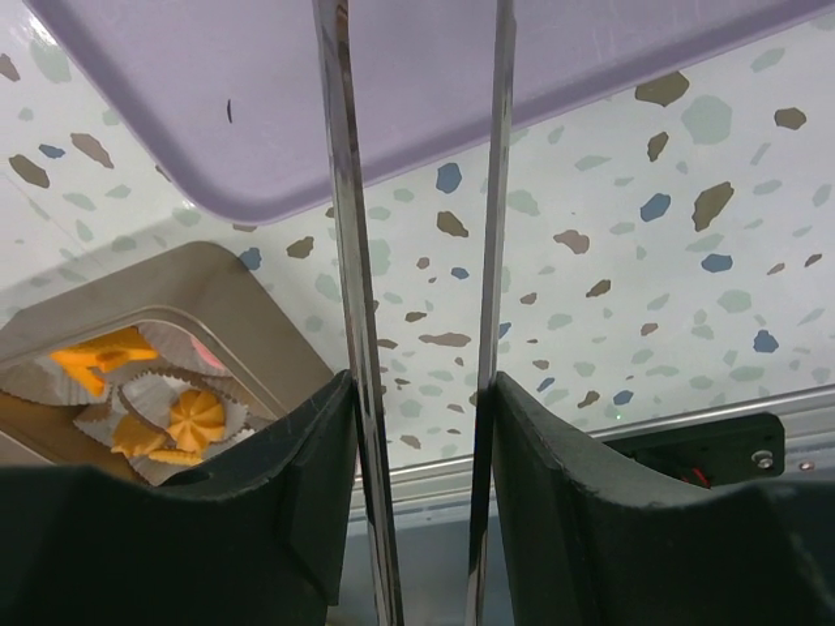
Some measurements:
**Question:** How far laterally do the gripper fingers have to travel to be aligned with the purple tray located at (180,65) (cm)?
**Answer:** 10.3 cm left.

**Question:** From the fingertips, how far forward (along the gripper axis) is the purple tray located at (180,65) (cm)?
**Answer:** 13.6 cm.

